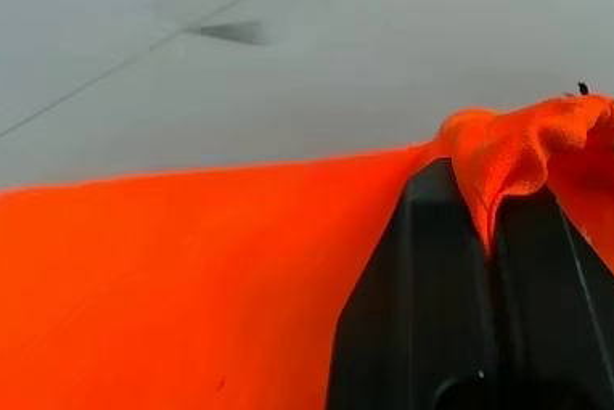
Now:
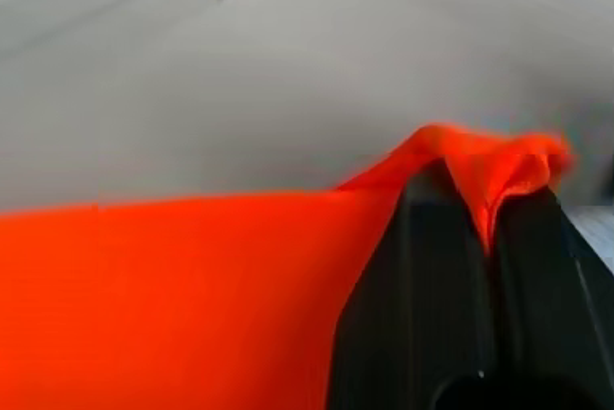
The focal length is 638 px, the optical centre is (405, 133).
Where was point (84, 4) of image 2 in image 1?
out of view
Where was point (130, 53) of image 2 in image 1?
out of view
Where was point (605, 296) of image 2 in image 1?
on the gripper
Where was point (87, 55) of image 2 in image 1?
out of view
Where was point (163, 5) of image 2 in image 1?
out of view
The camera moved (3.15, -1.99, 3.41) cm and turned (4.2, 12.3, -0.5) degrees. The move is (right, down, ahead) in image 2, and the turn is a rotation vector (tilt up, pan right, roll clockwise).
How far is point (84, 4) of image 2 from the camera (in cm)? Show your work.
In image 1: out of view, so can't triangulate
Estimated depth ~ 26.1 cm
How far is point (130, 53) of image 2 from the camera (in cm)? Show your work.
In image 1: out of view, so can't triangulate
Estimated depth ~ 24.4 cm
